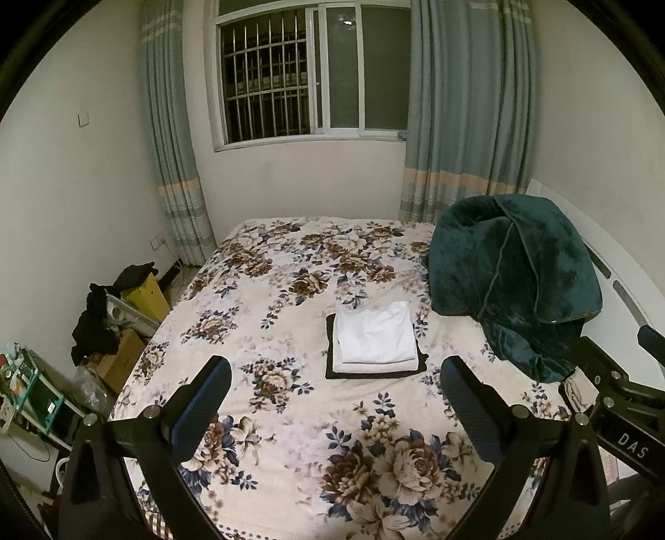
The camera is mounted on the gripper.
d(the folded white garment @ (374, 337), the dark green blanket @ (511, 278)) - 60.7 cm
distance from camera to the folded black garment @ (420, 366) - 76.3 cm
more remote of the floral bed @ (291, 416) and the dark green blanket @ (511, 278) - the dark green blanket
